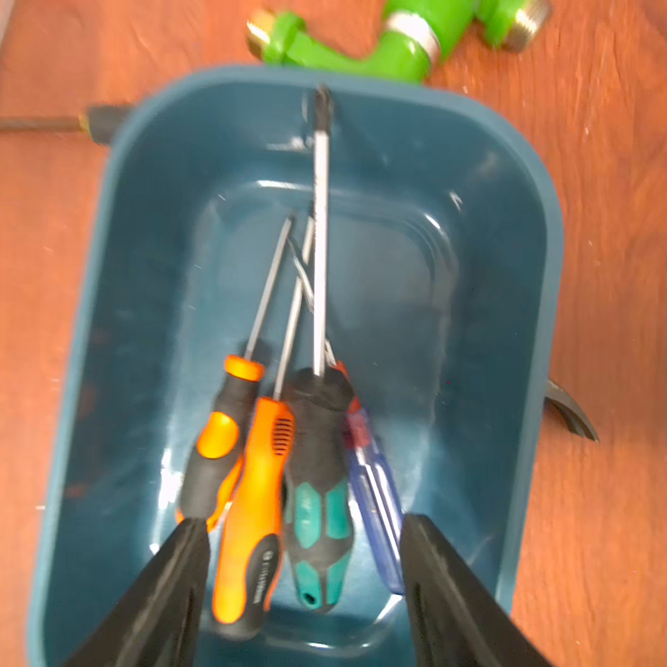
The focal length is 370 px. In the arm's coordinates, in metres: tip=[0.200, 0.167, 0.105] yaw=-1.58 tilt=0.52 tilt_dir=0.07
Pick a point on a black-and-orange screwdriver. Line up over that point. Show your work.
Black-and-orange screwdriver: at (217, 449)
Spot straight below the gripper: (321, 465)
Error right in the image: about -0.048 m
Error up in the image: about 0.004 m
Image right, in the arm's axes = (cos(yaw), sin(yaw)) = (cos(-1.58), sin(-1.58)) = (-0.009, -1.000)
Image up, in the arm's axes = (-sin(yaw), cos(yaw)) = (1.000, -0.009)
Move = error right * image right + error up * image up = -0.048 * (-0.009, -1.000) + 0.004 * (1.000, -0.009) = (0.004, 0.048) m
Goal = tip + move = (0.200, 0.167) + (0.004, 0.048) = (0.204, 0.215) m
Distance to move = sqrt(0.004^2 + 0.048^2) = 0.048 m
Already lined up (within 0.02 m)? 0.048 >= 0.02, so no
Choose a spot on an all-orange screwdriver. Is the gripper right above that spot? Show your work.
All-orange screwdriver: at (254, 519)
Spot straight below the gripper: (321, 465)
Error right in the image: about -0.028 m
Error up in the image: about -0.020 m
Image right, in the arm's axes = (cos(yaw), sin(yaw)) = (cos(-1.58), sin(-1.58)) = (-0.009, -1.000)
Image up, in the arm's axes = (-sin(yaw), cos(yaw)) = (1.000, -0.009)
Move = error right * image right + error up * image up = -0.028 * (-0.009, -1.000) + (-0.020) * (1.000, -0.009) = (-0.020, 0.028) m
Goal = tip + move = (0.200, 0.167) + (-0.020, 0.028) = (0.180, 0.195) m
Distance to move = sqrt((-0.020)^2 + 0.028^2) = 0.034 m
Lined up (within 0.02 m)? 0.034 >= 0.02, so no
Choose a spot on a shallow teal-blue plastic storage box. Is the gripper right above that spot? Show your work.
Shallow teal-blue plastic storage box: at (535, 230)
Spot straight below the gripper: (321, 465)
Error right in the image: about 0.075 m
Error up in the image: about 0.086 m
Image right, in the arm's axes = (cos(yaw), sin(yaw)) = (cos(-1.58), sin(-1.58)) = (-0.009, -1.000)
Image up, in the arm's axes = (-sin(yaw), cos(yaw)) = (1.000, -0.009)
Move = error right * image right + error up * image up = 0.075 * (-0.009, -1.000) + 0.086 * (1.000, -0.009) = (0.085, -0.076) m
Goal = tip + move = (0.200, 0.167) + (0.085, -0.076) = (0.285, 0.091) m
Distance to move = sqrt(0.085^2 + (-0.076)^2) = 0.114 m
Lined up (within 0.02 m)? 0.114 >= 0.02, so no
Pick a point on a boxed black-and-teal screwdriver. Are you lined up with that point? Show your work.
Boxed black-and-teal screwdriver: at (317, 498)
Spot straight below the gripper: (321, 465)
Error right in the image: about -0.002 m
Error up in the image: about -0.012 m
Image right, in the arm's axes = (cos(yaw), sin(yaw)) = (cos(-1.58), sin(-1.58)) = (-0.009, -1.000)
Image up, in the arm's axes = (-sin(yaw), cos(yaw)) = (1.000, -0.009)
Move = error right * image right + error up * image up = -0.002 * (-0.009, -1.000) + (-0.012) * (1.000, -0.009) = (-0.012, 0.002) m
Goal = tip + move = (0.200, 0.167) + (-0.012, 0.002) = (0.188, 0.169) m
Distance to move = sqrt((-0.012)^2 + 0.002^2) = 0.012 m
Lined up (within 0.02 m)? 0.012 < 0.02, so yes
